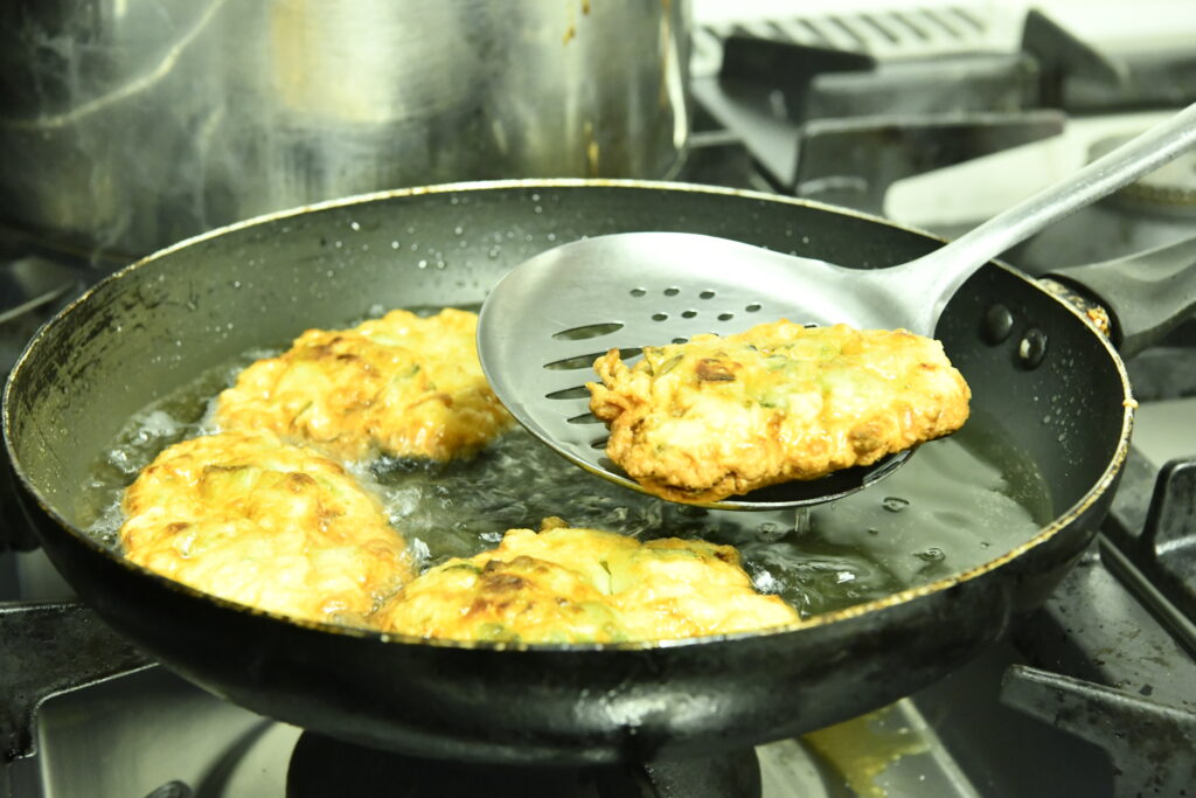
How much is the distance from the perforated spoon head located at column 632, row 318 to the golden brown fritter located at column 586, row 591, in inches? -> 3.8 in
I'd like the distance from the camera to the perforated spoon head located at column 632, row 318. Answer in inches. -> Roughly 18.6 in from the viewpoint.
Work out how far pixel column 770, row 208 is from pixel column 516, row 171. Answer in inches. -> I'd say 2.8 in.
